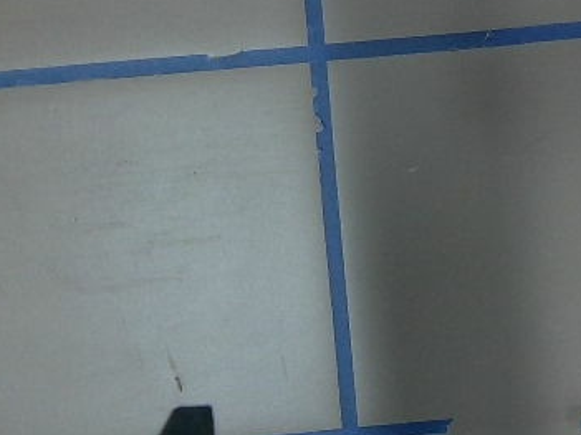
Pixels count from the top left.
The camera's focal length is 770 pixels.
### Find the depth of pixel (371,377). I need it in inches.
The depth is 19.1 inches.

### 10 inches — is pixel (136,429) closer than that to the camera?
No

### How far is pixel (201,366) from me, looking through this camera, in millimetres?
Around 493 millimetres.

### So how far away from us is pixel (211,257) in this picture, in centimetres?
47.7 centimetres, roughly.

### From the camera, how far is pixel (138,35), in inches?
Maybe 17.8 inches.

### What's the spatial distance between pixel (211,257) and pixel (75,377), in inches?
approx 4.5 inches

